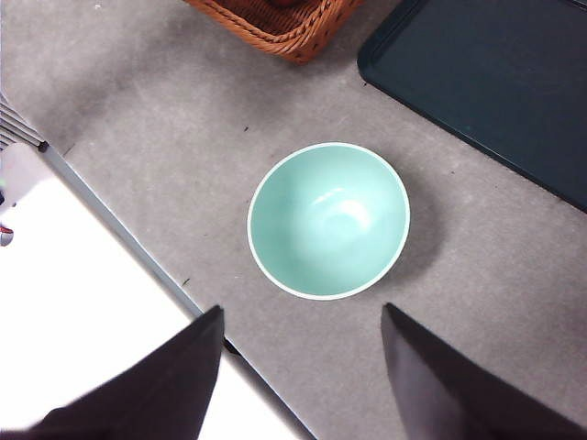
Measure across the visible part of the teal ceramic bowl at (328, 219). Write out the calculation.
Actual size: about 12.2 cm
Edges: (248, 220), (409, 220)
Size in the image = 409 - 248 = 161 px
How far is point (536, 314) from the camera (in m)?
0.293
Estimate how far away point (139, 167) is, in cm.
43.3
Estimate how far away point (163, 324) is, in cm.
37.2
